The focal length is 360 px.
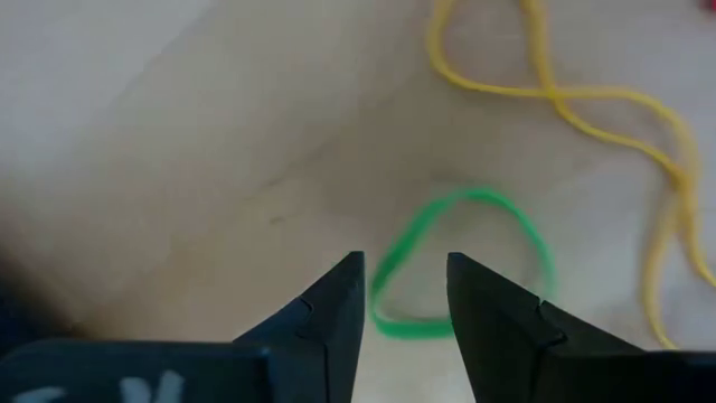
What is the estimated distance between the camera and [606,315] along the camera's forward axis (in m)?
0.12

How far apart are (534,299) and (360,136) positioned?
61 mm

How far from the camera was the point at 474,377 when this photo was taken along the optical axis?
0.08 metres

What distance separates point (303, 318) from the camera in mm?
65

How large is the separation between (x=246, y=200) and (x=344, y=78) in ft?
0.16

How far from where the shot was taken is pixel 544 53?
3.60 inches

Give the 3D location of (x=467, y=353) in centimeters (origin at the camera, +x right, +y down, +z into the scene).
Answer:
(2.6, 3.6, 8.8)

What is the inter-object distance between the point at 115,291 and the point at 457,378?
0.446 feet

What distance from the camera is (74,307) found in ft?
0.47

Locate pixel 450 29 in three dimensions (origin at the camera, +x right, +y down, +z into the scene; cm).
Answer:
(2.3, -4.4, 9.1)

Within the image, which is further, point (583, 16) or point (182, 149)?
point (182, 149)

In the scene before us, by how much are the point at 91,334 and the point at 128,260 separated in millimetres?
47

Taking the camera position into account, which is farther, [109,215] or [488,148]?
[109,215]

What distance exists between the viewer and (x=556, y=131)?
0.324ft

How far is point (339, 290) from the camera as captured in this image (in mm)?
78

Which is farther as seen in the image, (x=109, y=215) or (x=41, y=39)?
(x=109, y=215)

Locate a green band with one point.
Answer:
(526, 228)

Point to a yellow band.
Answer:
(559, 90)

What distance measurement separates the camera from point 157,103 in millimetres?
107
